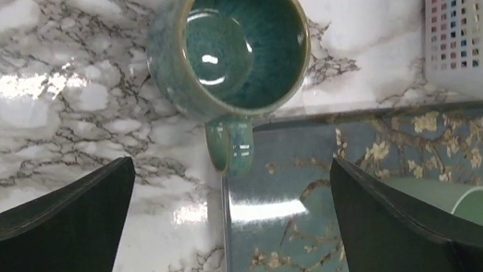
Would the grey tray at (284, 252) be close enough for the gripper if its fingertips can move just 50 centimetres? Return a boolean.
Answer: true
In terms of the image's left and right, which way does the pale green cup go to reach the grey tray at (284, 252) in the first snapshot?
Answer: left
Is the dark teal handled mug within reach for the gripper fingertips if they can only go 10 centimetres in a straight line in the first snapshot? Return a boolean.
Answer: false
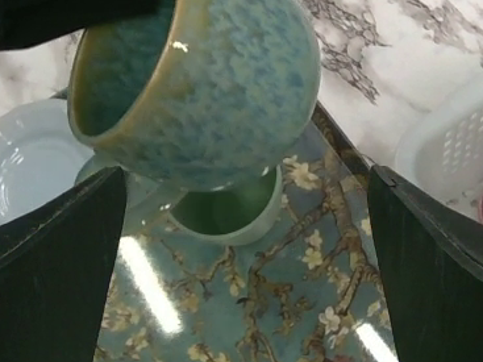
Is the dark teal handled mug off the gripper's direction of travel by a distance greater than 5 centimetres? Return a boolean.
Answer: false
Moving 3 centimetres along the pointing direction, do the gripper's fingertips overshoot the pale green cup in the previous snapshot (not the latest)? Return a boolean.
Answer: false
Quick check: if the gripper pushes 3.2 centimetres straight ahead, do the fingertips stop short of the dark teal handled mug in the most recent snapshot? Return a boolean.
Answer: true
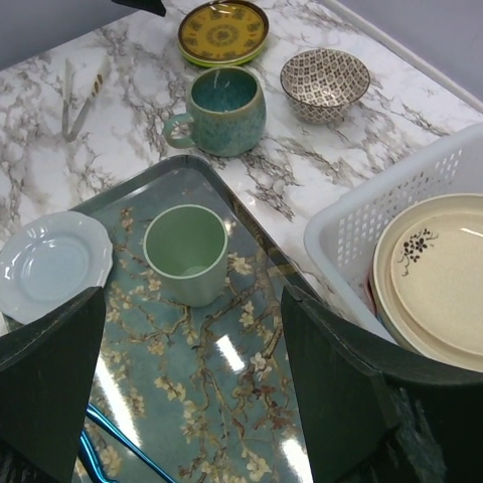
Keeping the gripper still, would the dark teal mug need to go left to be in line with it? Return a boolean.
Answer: true
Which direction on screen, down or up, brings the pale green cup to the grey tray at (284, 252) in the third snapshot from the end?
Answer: down
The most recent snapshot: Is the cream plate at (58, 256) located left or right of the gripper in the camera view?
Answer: left
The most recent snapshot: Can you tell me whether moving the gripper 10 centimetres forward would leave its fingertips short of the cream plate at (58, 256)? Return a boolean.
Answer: true
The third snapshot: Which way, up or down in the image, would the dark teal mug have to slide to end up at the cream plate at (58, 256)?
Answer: down
